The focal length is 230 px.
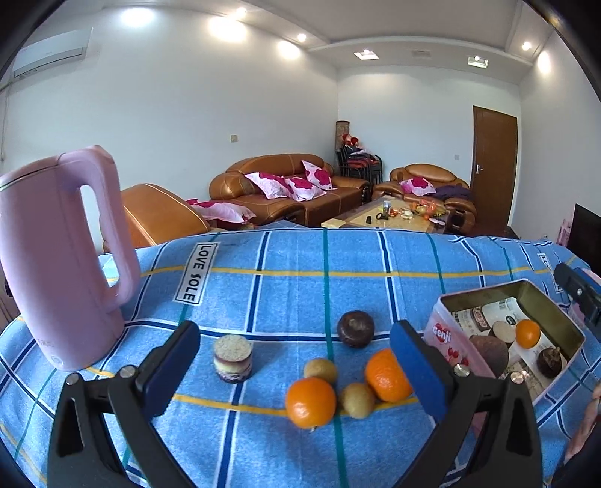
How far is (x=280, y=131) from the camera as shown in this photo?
2.836 m

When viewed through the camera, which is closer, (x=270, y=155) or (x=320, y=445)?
(x=320, y=445)

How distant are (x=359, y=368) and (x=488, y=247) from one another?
29.7 centimetres

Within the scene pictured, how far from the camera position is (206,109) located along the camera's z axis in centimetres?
191.9

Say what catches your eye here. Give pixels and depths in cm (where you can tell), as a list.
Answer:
- open tin (546, 314)
- dark fruit (355, 327): 20.1 cm
- pink kettle (59, 259)
- blue checked cloth (285, 263): 27.5 cm

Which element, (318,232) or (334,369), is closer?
(334,369)

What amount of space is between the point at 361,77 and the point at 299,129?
6.404 ft

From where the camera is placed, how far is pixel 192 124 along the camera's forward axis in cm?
186.1

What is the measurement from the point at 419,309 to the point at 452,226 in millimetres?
2999

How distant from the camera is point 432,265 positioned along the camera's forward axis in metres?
0.265

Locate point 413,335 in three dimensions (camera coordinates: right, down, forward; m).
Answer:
(0.055, 0.036, 0.091)

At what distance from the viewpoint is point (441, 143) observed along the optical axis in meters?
2.979

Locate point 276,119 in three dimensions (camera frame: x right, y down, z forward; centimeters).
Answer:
(-23.7, -185.5, 270.9)

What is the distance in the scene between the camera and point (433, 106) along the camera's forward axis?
9.114ft

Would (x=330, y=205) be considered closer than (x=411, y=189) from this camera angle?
Yes

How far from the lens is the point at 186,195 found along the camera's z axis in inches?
82.14

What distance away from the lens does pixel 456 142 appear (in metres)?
2.813

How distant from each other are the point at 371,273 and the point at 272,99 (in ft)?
10.280
